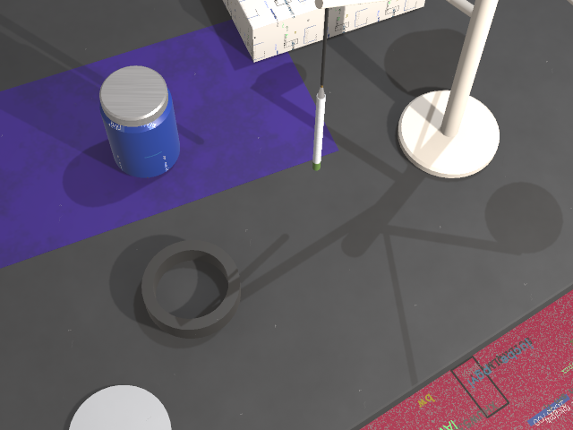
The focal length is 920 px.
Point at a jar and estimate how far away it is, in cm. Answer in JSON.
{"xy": [140, 121], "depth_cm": 91.5}
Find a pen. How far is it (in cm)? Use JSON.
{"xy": [319, 128], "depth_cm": 84.6}
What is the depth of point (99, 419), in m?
0.88
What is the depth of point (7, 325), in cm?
92.6
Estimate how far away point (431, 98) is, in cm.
104.8
